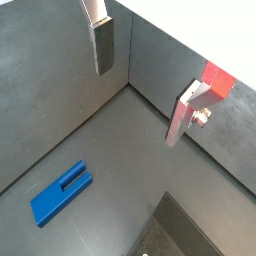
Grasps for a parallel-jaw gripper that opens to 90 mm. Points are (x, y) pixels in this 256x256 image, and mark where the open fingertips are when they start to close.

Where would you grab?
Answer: [[56, 176], [71, 210]]

